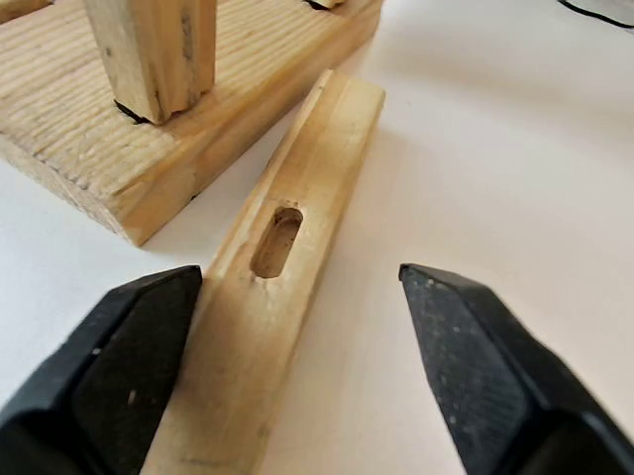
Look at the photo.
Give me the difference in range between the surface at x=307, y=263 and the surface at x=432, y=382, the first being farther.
0.9 inches.
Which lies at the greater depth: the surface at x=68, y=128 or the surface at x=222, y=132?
The surface at x=222, y=132.
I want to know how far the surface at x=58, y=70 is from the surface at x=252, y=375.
5.4 inches.
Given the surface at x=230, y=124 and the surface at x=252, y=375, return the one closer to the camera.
The surface at x=252, y=375.
